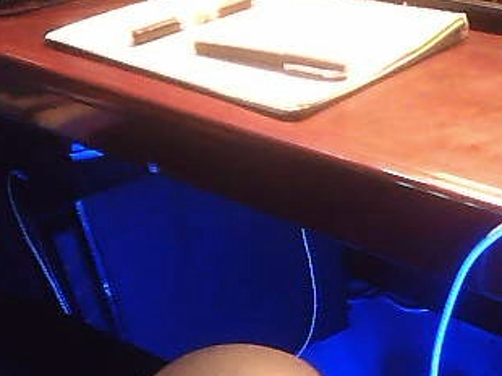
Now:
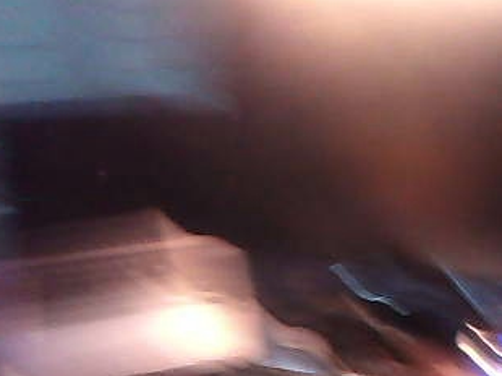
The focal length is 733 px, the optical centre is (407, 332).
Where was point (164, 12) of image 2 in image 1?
out of view
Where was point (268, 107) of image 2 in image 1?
out of view
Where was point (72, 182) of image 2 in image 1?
out of view
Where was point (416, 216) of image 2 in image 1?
out of view
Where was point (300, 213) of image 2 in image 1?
out of view
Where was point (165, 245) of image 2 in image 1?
out of view
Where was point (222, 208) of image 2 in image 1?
out of view
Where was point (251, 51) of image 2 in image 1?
out of view
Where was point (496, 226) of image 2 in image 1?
out of view
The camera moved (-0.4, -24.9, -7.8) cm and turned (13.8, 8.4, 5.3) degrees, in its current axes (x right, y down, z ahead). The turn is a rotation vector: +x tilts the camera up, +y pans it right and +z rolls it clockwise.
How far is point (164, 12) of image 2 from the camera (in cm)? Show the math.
Same point in image 1: out of view, so can't triangulate
Depth by eye: about 82.4 cm
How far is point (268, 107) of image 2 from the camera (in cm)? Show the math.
Same point in image 1: out of view, so can't triangulate
Depth by eye: about 88.2 cm
